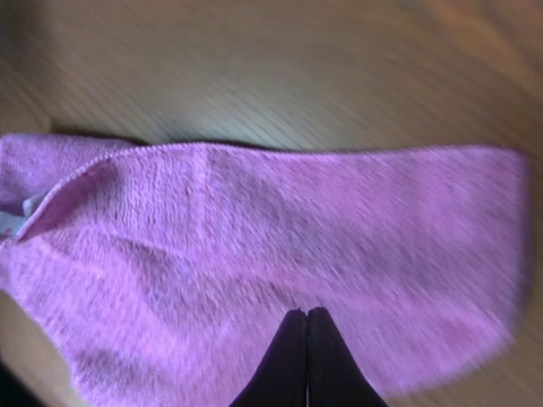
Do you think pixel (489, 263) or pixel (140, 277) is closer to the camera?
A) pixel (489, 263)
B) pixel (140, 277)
A
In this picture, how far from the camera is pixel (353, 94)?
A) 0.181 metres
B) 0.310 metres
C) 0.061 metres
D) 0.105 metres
A
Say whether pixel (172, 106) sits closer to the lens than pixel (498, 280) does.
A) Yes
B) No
B
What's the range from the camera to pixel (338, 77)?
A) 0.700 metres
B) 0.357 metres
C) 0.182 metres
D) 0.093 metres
C
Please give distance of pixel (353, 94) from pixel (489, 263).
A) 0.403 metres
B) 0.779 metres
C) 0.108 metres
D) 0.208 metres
C
